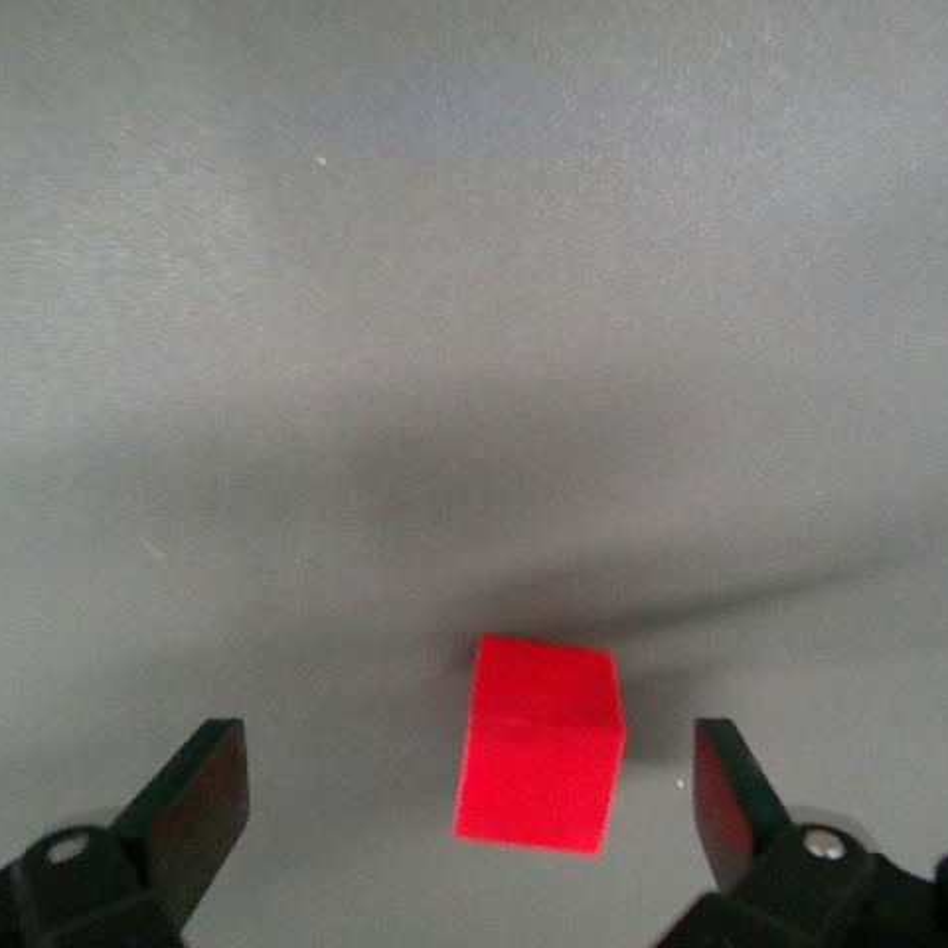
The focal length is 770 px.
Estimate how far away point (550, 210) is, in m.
0.17
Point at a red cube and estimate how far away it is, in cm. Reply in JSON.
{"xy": [546, 739], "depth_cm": 16.7}
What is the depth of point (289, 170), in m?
0.17
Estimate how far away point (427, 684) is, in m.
0.20
